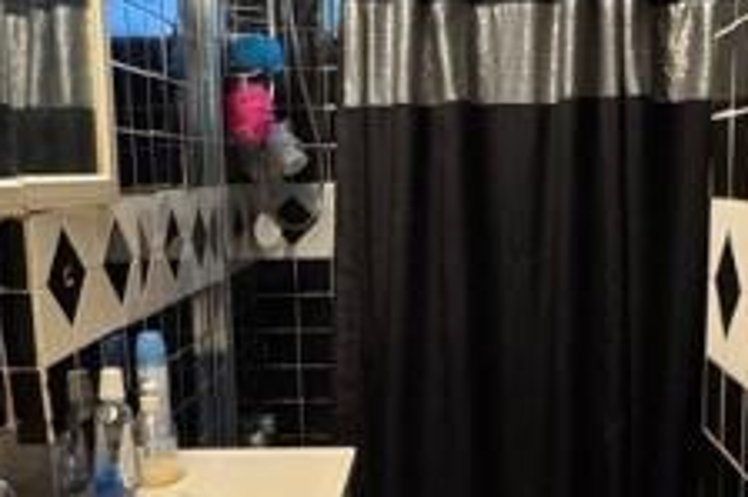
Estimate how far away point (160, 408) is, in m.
1.63
